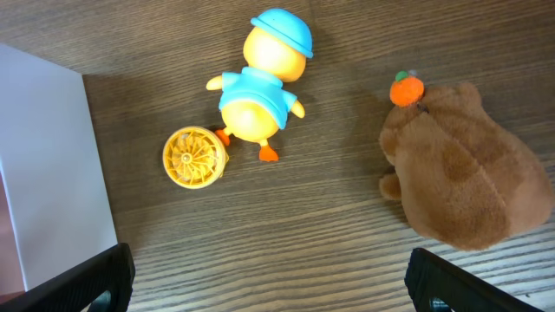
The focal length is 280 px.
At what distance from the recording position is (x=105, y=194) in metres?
0.256

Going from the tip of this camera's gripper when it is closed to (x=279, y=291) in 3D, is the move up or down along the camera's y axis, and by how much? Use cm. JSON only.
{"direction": "down", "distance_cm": 8.7}

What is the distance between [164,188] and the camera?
25.6cm

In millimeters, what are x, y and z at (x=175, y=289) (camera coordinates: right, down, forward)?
(-91, 123, 256)

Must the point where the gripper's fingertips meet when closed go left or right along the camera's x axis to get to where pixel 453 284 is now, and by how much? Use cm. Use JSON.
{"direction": "right", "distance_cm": 4.6}

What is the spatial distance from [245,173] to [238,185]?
0.013 metres

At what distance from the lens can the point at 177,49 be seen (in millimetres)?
254

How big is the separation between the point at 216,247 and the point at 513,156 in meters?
0.227

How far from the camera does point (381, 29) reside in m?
0.243

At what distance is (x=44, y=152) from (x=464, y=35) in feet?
1.131

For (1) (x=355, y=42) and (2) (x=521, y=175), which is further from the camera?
(1) (x=355, y=42)

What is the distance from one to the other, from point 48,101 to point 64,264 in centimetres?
12.1

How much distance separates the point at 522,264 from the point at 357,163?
164mm

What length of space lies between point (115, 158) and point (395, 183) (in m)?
0.249

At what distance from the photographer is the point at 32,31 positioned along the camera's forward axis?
10.32 inches

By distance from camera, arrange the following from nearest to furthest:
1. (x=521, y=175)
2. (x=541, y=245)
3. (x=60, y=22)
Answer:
1. (x=521, y=175)
2. (x=541, y=245)
3. (x=60, y=22)

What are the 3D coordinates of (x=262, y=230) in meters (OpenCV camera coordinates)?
(-0.011, 0.067, 0.251)

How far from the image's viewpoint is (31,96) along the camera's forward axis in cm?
19.7

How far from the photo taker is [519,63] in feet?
0.777

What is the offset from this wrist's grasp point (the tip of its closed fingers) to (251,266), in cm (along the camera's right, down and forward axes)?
(-2.1, 6.5, 15.7)

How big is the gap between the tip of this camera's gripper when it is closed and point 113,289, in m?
0.049

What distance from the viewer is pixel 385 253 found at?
0.245 meters

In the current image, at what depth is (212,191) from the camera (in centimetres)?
25.3

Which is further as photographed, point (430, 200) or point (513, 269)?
point (513, 269)

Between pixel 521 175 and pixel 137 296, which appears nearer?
pixel 521 175

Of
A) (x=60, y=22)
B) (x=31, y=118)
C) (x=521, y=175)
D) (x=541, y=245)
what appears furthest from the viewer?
(x=60, y=22)

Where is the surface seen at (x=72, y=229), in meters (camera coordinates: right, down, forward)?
(-0.151, 0.055, 0.208)
